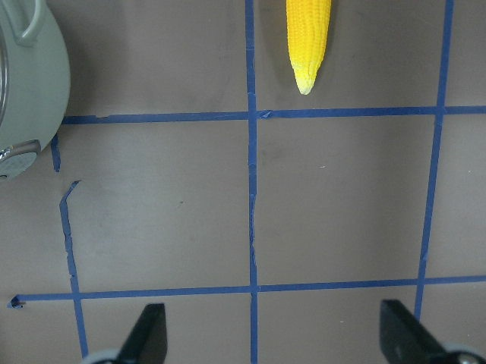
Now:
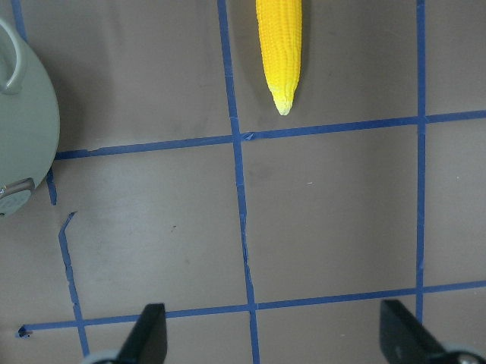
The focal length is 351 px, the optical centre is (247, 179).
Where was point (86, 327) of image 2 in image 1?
[82, 301]
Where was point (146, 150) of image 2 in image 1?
[158, 121]
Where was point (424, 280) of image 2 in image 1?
[426, 272]
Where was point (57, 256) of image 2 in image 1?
[57, 225]
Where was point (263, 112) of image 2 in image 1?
[282, 90]
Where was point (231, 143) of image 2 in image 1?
[246, 120]
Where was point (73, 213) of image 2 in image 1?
[76, 181]
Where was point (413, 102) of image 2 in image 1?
[433, 92]
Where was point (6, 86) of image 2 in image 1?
[21, 37]
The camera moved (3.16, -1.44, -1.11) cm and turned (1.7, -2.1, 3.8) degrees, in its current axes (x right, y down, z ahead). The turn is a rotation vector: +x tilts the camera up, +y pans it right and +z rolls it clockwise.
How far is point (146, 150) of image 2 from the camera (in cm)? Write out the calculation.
In image 1: (158, 121)
Lens distortion: small
With the camera's turn undone = (158, 121) rotated by (-1.7, 2.1, -3.8) degrees = (169, 138)
Shift in x = 169 - 146 = 23 px
Pixels from centre = 169 - 247 = -78 px
Depth = (focal length * move right - pixels from centre * move ahead) / shift = (351 * 3.16 - (-78) * (-1.11)) / 23 = (1109.16 - 86.58) / 23 = 1022.58 / 23 = 44.5 cm
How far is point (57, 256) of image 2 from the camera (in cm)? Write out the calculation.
In image 1: (57, 225)
Lens distortion: small
With the camera's turn undone = (57, 225) rotated by (-1.7, 2.1, -3.8) degrees = (76, 247)
Shift in x = 76 - 57 = 19 px
Pixels from centre = 76 - 247 = -171 px
Depth = (focal length * move right - pixels from centre * move ahead) / shift = (351 * 3.16 - (-171) * (-1.11)) / 19 = (1109.16 - 189.81) / 19 = 919.35 / 19 = 48.4 cm
